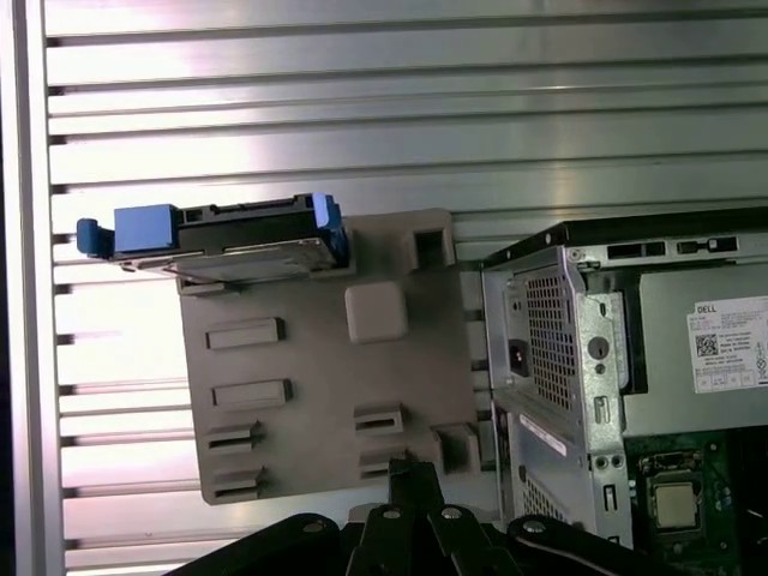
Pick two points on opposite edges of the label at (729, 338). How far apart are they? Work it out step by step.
Real size ~ 4.2 cm
Endpoints: (726, 300), (734, 389)
Size in pixels = sqrt((734 - 726)**2 + (389 - 300)**2) = 89 px
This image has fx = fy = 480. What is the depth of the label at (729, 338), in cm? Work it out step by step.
Distance from the camera = focal length * real size / size in pixels = 480 * 4.2 / 89 = 22.7 cm
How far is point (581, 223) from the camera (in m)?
0.210
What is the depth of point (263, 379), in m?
0.363
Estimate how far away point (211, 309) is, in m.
0.364
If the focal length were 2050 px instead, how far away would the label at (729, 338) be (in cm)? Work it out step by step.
Distance from the camera = focal length * real size / size in pixels = 2050 * 4.2 / 89 = 96.7 cm
